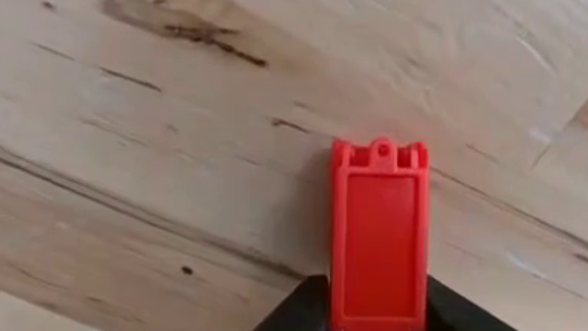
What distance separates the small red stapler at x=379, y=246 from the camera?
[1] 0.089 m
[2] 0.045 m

[1] 0.089 m

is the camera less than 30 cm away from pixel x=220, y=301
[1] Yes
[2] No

[1] Yes

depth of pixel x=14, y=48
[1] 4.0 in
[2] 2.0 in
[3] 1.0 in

[1] 4.0 in

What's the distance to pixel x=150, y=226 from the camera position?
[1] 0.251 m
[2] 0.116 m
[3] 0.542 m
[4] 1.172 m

[2] 0.116 m

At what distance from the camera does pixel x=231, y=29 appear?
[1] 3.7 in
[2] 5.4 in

[1] 3.7 in

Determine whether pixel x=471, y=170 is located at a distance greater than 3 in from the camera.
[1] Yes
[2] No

[1] Yes

